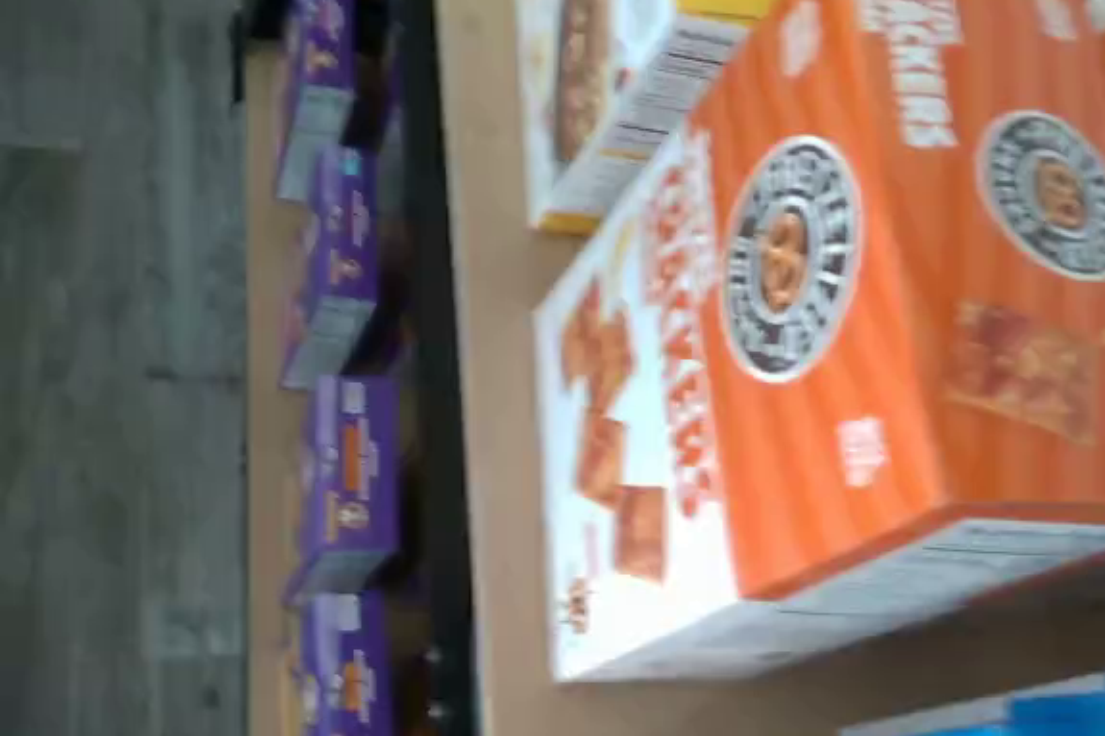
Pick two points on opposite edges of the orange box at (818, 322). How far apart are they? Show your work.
Real span ≈ 15.7 cm
Edge pixels: (746, 44), (897, 626)
Apparent span = √((897 − 746)² + (626 − 44)²) = 601 px
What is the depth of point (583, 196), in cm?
42.6
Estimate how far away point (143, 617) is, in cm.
102.1
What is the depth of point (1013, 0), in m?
0.268
